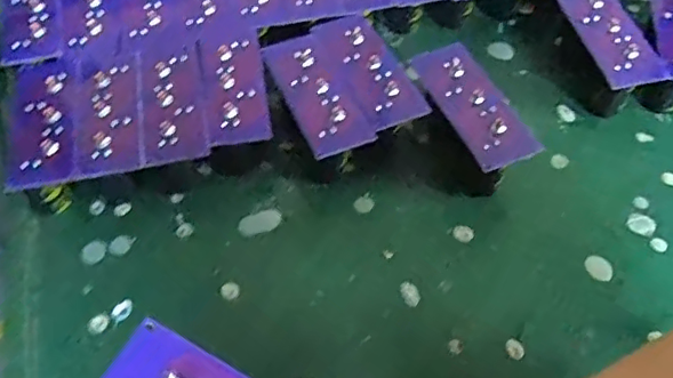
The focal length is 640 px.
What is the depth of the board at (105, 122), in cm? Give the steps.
Edge pixels: (109, 58), (109, 174)
Actual size ≈ 10.1 cm
Size in pixels = 174 - 58 = 116 px
Distance from the camera = focal length * actual size / size in pixels = 640 * 10.1 / 116 = 55.7 cm
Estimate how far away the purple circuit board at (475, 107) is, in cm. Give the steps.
Edge pixels: (433, 49), (516, 161)
Actual size ≈ 12.1 cm
Size in pixels = sqrt((516 - 433)^2 + (161 - 49)^2) = 139 px
Distance from the camera = focal length * actual size / size in pixels = 640 * 12.1 / 139 = 55.7 cm
